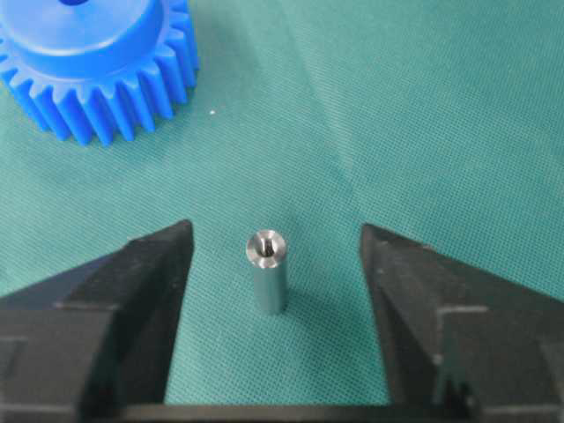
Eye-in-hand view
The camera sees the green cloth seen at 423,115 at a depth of 0.24 m.
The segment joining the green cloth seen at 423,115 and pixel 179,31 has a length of 0.10 m.
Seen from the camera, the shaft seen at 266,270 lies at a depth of 0.16 m.
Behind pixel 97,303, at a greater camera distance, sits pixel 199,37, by 0.16 m.
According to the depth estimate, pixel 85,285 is 0.10 m from the camera.
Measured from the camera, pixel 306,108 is 0.24 m away.
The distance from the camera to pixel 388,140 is 0.23 m.
